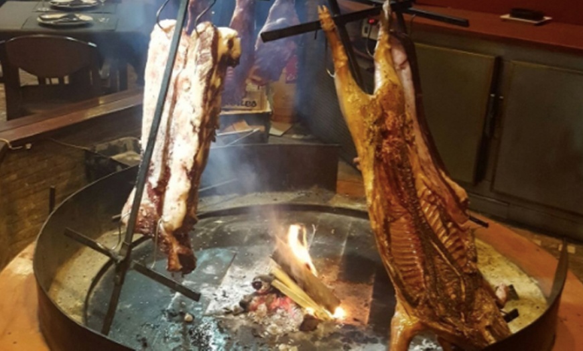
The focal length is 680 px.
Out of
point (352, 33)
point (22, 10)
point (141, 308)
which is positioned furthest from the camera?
point (22, 10)

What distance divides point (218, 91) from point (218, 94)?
0.04ft

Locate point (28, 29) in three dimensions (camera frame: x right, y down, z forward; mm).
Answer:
(-2088, -1157, 5434)

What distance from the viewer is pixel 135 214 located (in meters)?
2.37

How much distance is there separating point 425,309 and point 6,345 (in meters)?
1.52

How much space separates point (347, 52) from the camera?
2555mm

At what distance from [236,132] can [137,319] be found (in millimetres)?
2308

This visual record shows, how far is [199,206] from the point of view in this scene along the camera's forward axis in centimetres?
395

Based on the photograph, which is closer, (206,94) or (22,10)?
(206,94)

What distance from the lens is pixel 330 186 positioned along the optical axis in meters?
4.00

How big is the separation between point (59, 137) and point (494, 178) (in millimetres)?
2820

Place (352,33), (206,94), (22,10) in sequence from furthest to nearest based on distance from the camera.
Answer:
(22,10) > (352,33) > (206,94)

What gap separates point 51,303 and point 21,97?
321 centimetres

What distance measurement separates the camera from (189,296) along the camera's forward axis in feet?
8.02

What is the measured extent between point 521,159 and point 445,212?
219 centimetres

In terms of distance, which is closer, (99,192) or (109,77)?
(99,192)

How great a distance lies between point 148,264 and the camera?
3.29 meters

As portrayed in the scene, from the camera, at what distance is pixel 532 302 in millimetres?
3062

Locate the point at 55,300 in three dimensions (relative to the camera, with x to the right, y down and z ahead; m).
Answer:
(-1.01, 0.54, 2.93)

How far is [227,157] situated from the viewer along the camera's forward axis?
3.86 meters

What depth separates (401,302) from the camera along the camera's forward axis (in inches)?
93.7

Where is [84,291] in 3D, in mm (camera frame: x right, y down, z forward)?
(-914, 514, 3027)

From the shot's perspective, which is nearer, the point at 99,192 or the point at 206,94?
the point at 206,94
